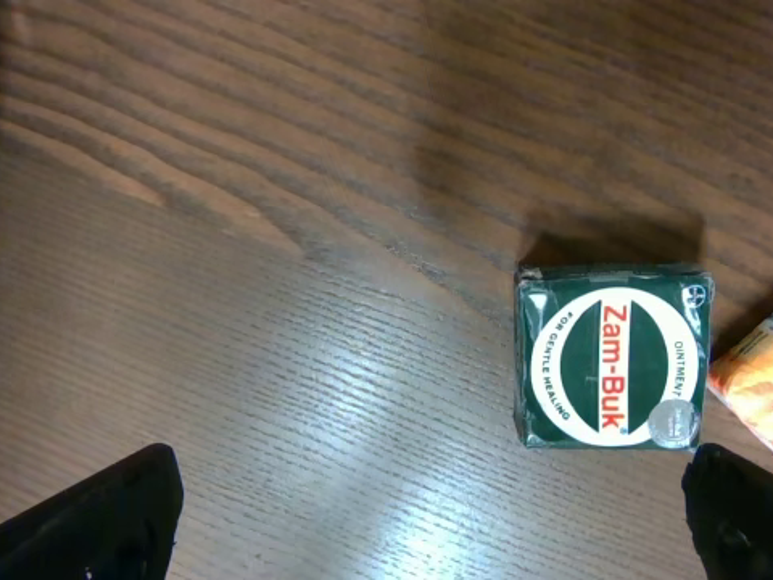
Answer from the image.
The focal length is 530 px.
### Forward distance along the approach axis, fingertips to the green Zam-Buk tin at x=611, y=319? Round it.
8 cm

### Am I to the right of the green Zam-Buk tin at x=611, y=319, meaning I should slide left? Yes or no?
no

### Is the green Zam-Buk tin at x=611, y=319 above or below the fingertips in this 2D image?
above

